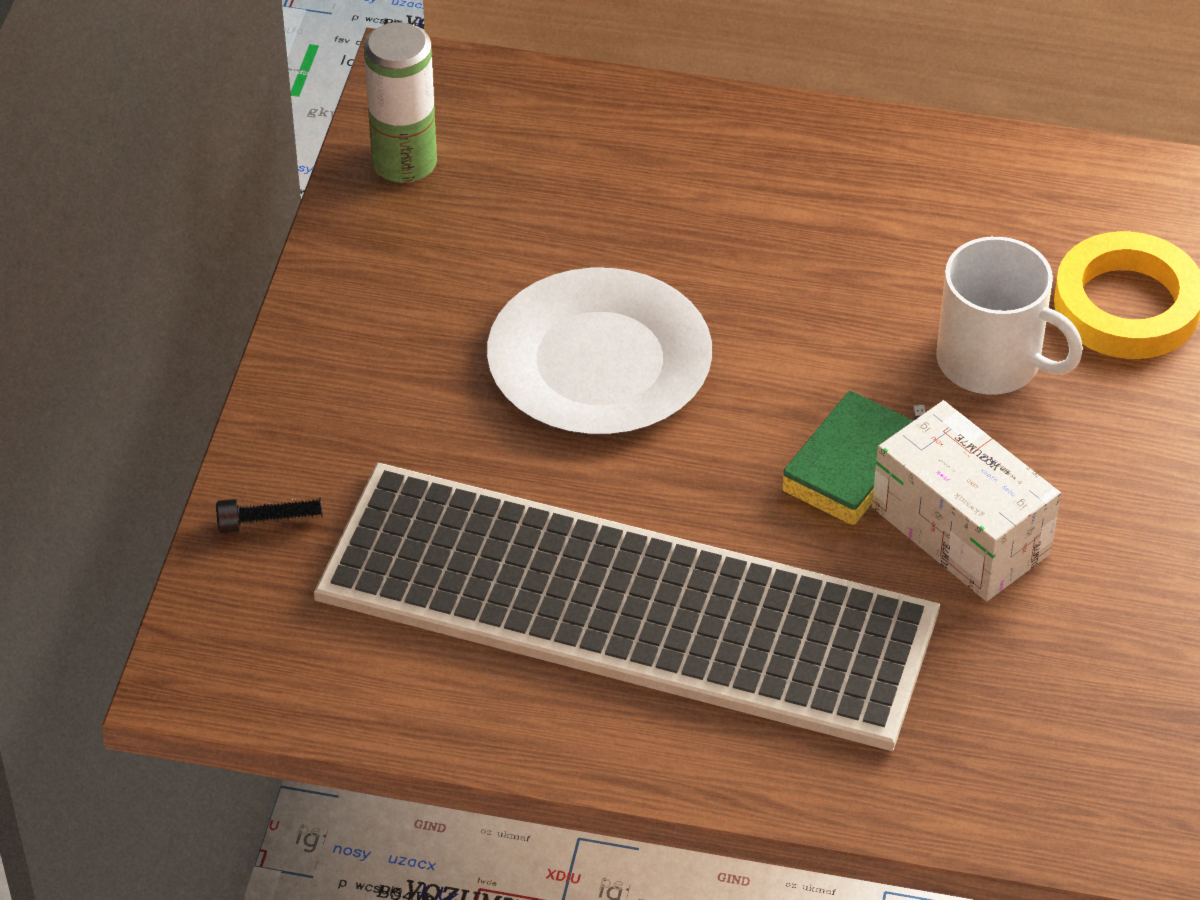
The distance from the camera to the plate seen at (599, 350) is 2.6 meters.
The z-distance from the camera to the sponge seen at (843, 458) is 2.5 meters.
Between pixel (457, 36) and pixel (1100, 230), the one closer to the camera is pixel (1100, 230).
The image puts the keyboard seen at (632, 605) at a depth of 2.4 meters.
Along the camera's viewing axis, the box seen at (965, 500) is 2.4 meters out.
From where the picture was taken, pixel (369, 561) is about 2.4 meters away.
The z-distance from the camera to pixel (168, 87) is 2.5 meters.
